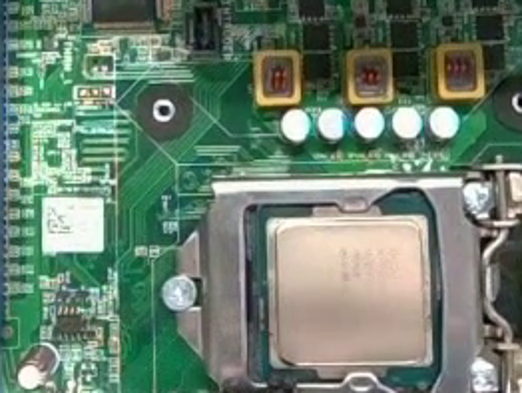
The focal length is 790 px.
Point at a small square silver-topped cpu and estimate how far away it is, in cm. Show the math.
Position in the image: (349, 278)
Endpoints: (269, 297), (430, 293)
Apparent size = √((430 − 269)² + (297 − 293)²) = 161 px
Real size ≈ 3.2 cm
Depth = focal length × real size / apparent size = 790 × 3.2 / 161 = 15.7 cm
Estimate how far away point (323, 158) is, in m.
0.165
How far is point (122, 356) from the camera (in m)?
0.165
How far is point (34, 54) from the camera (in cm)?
17.1
